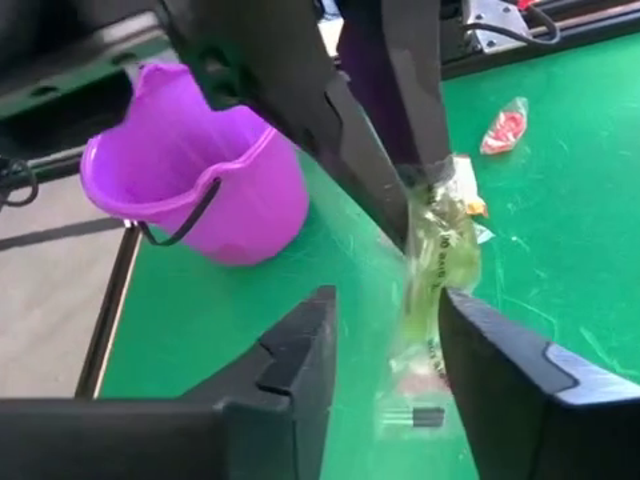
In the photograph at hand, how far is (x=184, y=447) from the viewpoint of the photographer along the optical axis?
0.037m

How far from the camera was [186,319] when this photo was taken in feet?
1.300

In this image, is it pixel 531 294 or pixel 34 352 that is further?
pixel 34 352

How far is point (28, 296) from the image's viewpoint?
5.878 feet

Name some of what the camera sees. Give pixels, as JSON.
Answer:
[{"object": "clear greenish candy", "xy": [434, 260]}]

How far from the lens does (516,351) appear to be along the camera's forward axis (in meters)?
0.068

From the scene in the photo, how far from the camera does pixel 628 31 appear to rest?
1.334ft

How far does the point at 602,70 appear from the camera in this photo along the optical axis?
396mm

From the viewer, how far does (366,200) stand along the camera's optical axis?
0.112 metres

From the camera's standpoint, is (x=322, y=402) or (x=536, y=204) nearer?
(x=322, y=402)

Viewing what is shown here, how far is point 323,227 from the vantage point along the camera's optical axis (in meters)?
0.403

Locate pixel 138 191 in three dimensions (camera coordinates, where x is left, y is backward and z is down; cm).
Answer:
(14.8, -37.0, -4.0)

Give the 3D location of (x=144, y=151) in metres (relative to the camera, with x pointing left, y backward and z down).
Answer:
(0.149, -0.386, -0.076)

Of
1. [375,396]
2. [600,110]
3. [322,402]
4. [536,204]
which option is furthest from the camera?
[600,110]

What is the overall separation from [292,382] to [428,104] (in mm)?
76

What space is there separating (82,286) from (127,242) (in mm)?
1446

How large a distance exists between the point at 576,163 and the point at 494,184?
0.234 feet
